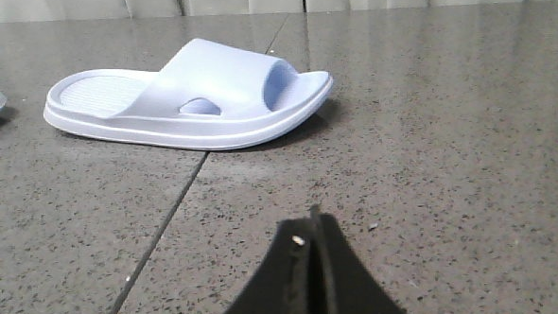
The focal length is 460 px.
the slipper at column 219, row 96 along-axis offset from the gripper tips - 231 millimeters
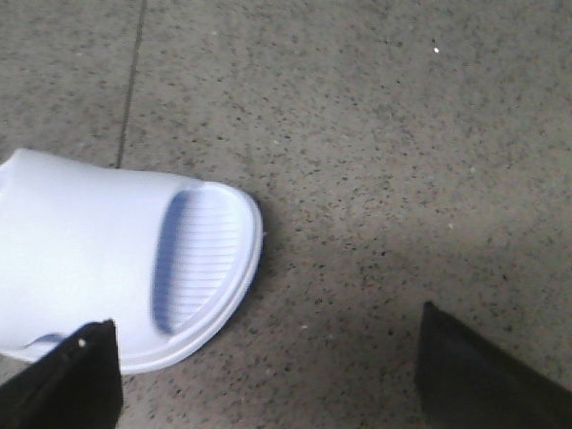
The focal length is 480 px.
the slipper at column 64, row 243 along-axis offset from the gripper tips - 107 millimeters
